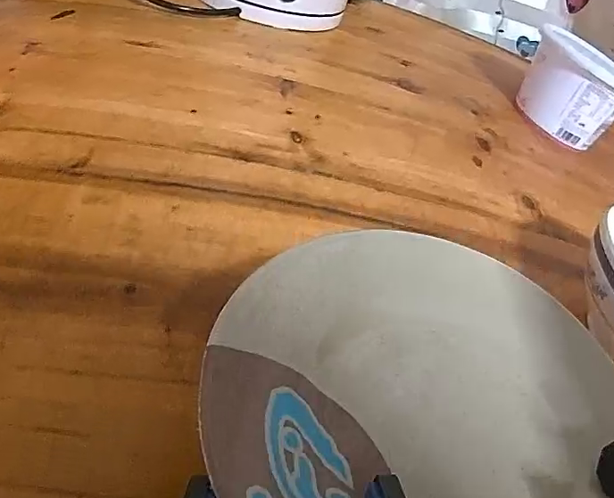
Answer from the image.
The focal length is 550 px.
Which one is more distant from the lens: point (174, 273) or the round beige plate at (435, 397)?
Point (174, 273) is further away.
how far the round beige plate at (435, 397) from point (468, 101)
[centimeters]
They're about 36.8 centimeters apart.
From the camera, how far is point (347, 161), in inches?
12.9 inches, roughly.
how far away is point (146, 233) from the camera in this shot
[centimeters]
The camera is 23.8 centimeters from point (146, 233).
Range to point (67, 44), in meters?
0.337 meters.
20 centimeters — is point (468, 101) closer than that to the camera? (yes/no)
no
